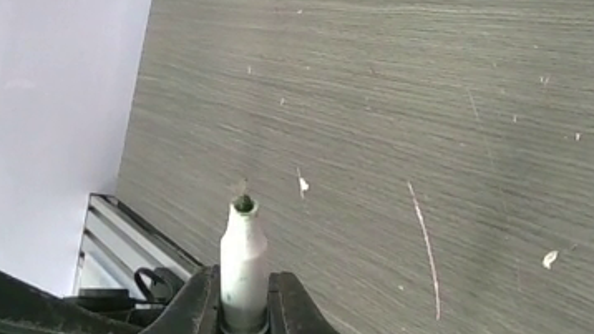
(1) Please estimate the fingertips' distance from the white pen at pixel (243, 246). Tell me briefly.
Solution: The white pen at pixel (243, 246) sits 4.2 cm from the gripper's fingertips.
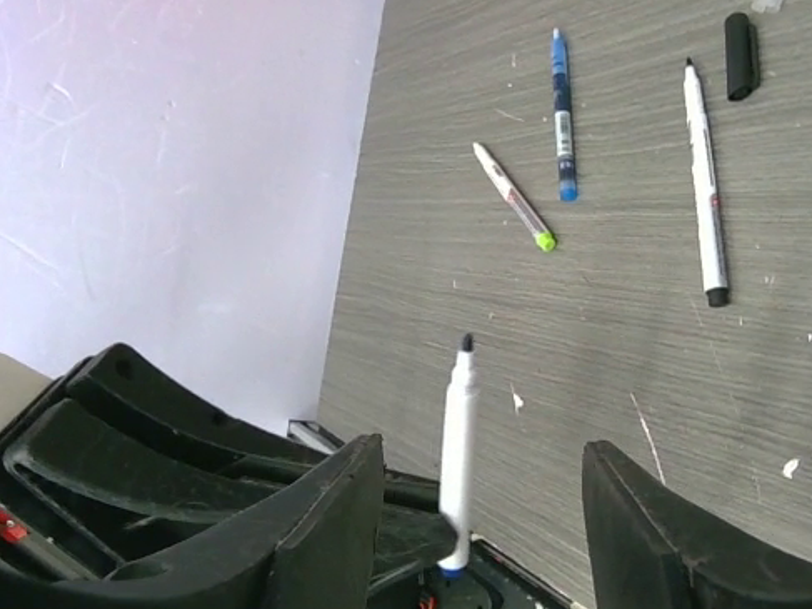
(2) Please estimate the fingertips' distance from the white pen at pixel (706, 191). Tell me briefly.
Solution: The white pen at pixel (706, 191) sits 22.8 cm from the gripper's fingertips.
